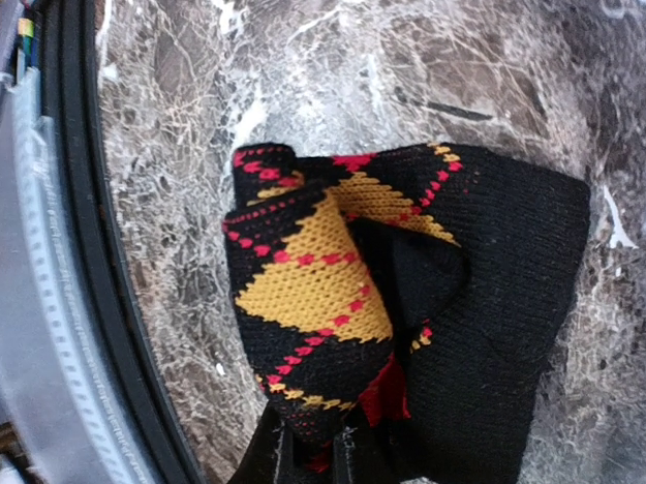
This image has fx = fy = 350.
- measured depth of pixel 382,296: 7.8 centimetres
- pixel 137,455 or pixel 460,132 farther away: pixel 137,455
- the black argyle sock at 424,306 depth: 7.4 centimetres
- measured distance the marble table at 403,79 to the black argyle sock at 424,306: 5.8 centimetres
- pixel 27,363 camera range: 24.5 centimetres
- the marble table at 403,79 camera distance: 8.6 centimetres
